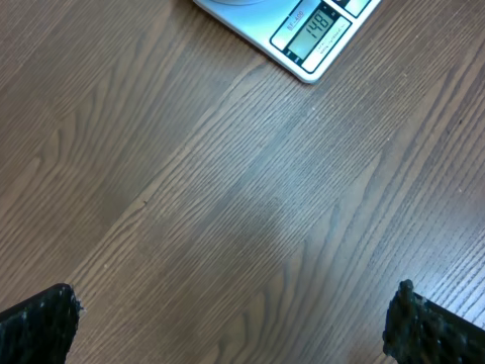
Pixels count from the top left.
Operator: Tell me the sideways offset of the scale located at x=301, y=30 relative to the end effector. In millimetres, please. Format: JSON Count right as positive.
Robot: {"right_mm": 68}
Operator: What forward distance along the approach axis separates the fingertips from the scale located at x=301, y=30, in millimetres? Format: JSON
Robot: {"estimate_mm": 292}
